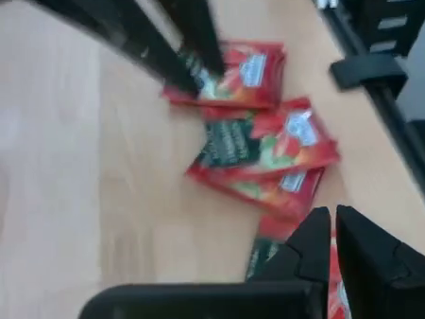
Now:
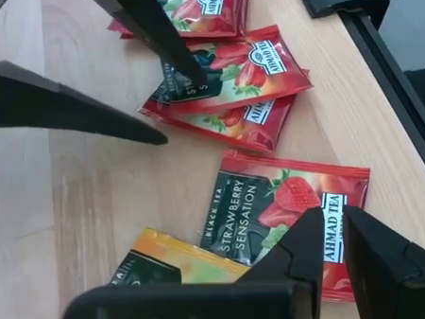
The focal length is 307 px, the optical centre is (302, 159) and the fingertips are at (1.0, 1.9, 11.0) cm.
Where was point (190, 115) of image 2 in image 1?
[231, 181]
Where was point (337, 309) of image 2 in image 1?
out of view
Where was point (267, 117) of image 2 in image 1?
[300, 186]
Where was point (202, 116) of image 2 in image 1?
[242, 183]
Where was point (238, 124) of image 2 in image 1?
[274, 191]
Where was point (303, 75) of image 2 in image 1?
[332, 146]
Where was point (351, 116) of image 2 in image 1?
[376, 185]
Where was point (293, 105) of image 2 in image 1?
[323, 175]
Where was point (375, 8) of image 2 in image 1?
[396, 82]
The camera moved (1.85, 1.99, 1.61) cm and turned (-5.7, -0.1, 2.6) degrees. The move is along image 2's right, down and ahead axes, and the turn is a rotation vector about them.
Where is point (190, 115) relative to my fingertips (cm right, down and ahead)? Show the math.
Same point in image 1: (231, 181)
Lens distortion: small
Without the rotation = (231, 181) rotated by (5.7, 0.1, -2.6) degrees = (232, 154)
Shift in x = 232 - 190 = 42 px
Pixels from centre = 232 - 302 = -70 px
Depth = (focal length × move right - pixels from centre × move ahead) / shift = (307 × 1.85 - (-70) × 1.61) / 42 = (567.95 - (-112.7)) / 42 = 680.65 / 42 = 16.2 cm
Right of the camera = (x - centre x) × depth / focal length = (190 - 302) × 16.2 / 307 = -5.9 cm
Down from the camera = (y - centre y) × depth / focal length = (115 - 159) × 16.2 / 307 = -2.3 cm
From the fingertips = (right, down, depth) - fingertips = (-5.9, -2.3, 16.2) - (1.0, 1.9, 11.0) = (-6.9, -4.2, 5.2) cm
Between the fingers? no
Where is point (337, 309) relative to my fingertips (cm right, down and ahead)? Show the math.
Same point in image 1: out of view, so can't triangulate
Depth by eye ≈ 13.2 cm
Right of the camera = (x - centre x) × depth / focal length = (337 - 302) × 13.2 / 307 = 1.5 cm
Down from the camera = (y - centre y) × depth / focal length = (309 - 159) × 13.2 / 307 = 6.4 cm
From the fingertips = (right, down, depth) - fingertips = (1.5, 6.4, 13.2) - (1.0, 1.9, 11.0) = (0.5, 4.5, 2.2) cm
Between the fingers? no
